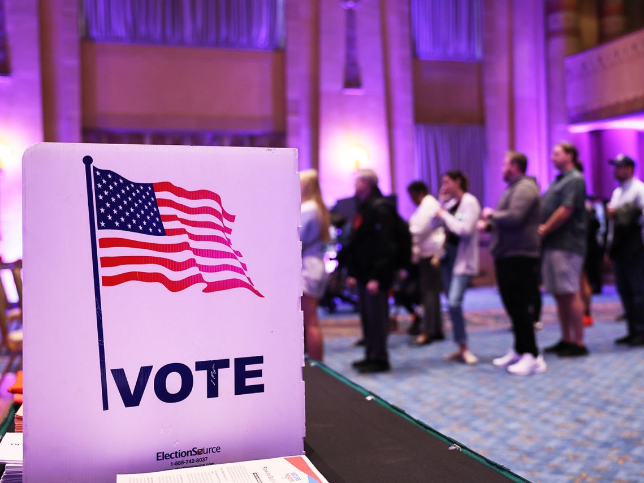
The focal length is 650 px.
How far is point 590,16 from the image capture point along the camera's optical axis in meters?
13.1

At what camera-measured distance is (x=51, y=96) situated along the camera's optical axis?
10.6 m

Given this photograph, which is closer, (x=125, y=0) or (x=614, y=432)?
(x=614, y=432)

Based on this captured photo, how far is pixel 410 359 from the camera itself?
541 centimetres

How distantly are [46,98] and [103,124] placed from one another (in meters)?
0.97

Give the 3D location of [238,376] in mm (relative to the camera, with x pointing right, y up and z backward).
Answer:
(-115, -188, -904)

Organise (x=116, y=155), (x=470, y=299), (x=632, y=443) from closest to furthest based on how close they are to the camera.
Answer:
1. (x=116, y=155)
2. (x=632, y=443)
3. (x=470, y=299)

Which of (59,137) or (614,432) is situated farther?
(59,137)

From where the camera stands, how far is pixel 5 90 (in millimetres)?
10310

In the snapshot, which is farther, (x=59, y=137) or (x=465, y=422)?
(x=59, y=137)

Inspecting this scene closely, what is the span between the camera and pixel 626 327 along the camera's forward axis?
6.81 meters

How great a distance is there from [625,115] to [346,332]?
729 cm

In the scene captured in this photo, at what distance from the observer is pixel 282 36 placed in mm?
11653

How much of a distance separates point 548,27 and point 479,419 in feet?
37.1

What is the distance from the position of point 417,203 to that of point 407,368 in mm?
1957

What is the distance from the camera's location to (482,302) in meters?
9.79

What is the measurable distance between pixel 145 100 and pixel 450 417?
8.81 meters

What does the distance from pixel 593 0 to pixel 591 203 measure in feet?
18.9

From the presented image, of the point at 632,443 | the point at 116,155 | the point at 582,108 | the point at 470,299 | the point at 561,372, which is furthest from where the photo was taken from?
the point at 582,108

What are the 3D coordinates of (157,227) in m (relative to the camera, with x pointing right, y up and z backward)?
(-0.22, 0.02, -0.87)

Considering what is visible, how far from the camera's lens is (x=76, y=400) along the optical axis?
83cm

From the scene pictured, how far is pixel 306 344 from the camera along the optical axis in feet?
14.4

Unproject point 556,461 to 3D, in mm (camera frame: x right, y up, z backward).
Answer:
(1023, -958, -2832)
